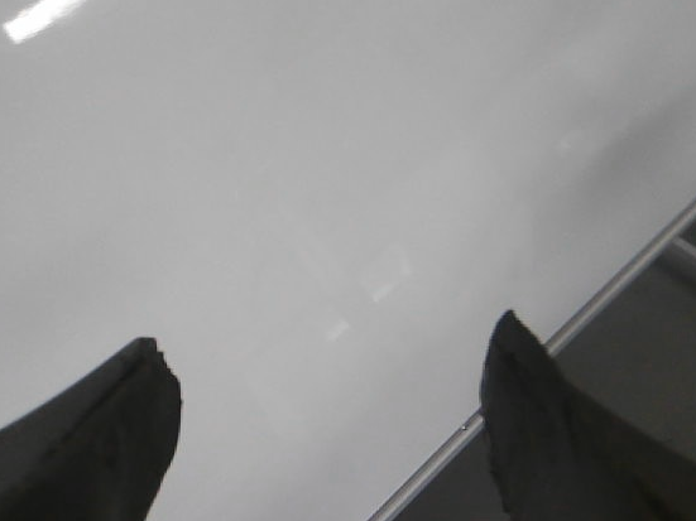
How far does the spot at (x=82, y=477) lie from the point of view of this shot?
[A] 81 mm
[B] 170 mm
A
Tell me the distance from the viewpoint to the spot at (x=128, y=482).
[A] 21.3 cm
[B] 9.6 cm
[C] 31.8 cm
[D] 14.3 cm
B
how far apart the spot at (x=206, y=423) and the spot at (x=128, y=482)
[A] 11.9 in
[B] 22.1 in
A
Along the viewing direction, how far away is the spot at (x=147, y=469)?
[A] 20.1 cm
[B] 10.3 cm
B
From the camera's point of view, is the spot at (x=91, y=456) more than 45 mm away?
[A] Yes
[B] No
A
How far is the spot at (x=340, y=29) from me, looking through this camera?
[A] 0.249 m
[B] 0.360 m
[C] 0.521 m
B
